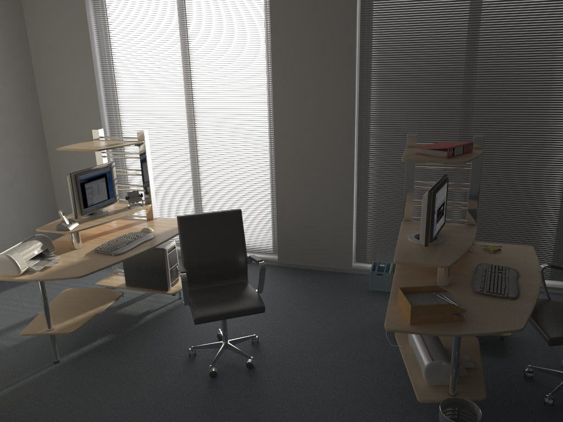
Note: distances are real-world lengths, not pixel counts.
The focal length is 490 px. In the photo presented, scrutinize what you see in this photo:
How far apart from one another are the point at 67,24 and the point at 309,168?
3.00m

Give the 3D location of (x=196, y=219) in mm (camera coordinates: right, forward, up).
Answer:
(-629, 3613, -63)

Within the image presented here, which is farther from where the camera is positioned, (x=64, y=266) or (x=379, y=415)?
(x=64, y=266)

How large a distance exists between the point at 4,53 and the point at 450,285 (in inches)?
193

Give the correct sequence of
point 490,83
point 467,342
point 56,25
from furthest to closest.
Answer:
point 56,25
point 490,83
point 467,342

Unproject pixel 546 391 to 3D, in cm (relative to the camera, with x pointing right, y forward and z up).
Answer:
(174, 320, -119)

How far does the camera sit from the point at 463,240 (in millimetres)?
3401

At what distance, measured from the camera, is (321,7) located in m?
4.37

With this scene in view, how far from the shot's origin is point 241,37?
4.85 metres

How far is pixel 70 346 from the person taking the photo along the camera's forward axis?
386cm

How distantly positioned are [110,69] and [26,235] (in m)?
2.09

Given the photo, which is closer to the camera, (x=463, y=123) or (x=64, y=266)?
(x=64, y=266)

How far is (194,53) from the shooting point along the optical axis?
5038 millimetres

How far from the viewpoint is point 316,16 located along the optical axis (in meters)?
4.40

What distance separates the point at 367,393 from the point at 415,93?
104 inches

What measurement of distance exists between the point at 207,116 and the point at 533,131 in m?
3.08

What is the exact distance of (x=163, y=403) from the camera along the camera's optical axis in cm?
320

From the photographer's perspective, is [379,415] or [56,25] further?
[56,25]

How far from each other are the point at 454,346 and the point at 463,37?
2755 millimetres

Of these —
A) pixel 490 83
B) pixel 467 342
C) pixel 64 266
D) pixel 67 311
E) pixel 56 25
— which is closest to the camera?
pixel 467 342

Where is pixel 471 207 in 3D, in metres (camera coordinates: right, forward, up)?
(1.43, 3.67, 0.03)

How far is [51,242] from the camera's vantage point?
3.76m

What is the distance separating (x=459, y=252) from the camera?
10.5 ft
